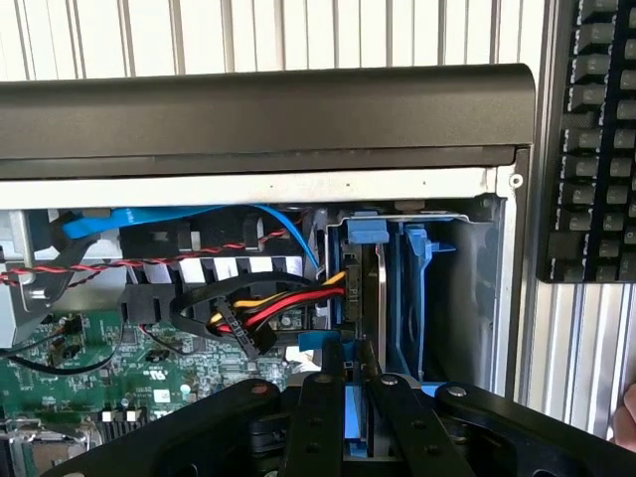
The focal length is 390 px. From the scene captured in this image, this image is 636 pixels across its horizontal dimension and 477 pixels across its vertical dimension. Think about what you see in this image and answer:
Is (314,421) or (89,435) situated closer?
(314,421)

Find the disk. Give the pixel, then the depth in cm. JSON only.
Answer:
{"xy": [371, 298], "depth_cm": 17.2}

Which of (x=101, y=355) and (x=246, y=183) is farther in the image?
(x=101, y=355)

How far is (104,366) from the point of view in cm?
32.6

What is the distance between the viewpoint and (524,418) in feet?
0.293

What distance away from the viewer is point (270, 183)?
14.5cm

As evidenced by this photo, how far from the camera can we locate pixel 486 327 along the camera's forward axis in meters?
0.176

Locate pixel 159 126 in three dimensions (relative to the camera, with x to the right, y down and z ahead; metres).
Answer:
(-0.058, -0.042, 0.142)

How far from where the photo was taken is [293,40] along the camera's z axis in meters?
0.299

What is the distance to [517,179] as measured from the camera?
142mm

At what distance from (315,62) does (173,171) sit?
0.200 meters

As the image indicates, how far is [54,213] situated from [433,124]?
0.173 m

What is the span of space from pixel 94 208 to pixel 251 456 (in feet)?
0.373

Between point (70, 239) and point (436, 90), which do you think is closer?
point (436, 90)

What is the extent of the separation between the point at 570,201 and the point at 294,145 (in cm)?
23.4

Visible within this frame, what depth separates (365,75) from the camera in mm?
141

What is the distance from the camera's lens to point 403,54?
0.977ft

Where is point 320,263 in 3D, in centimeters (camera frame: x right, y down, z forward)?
(0.1, 1.1, 21.2)
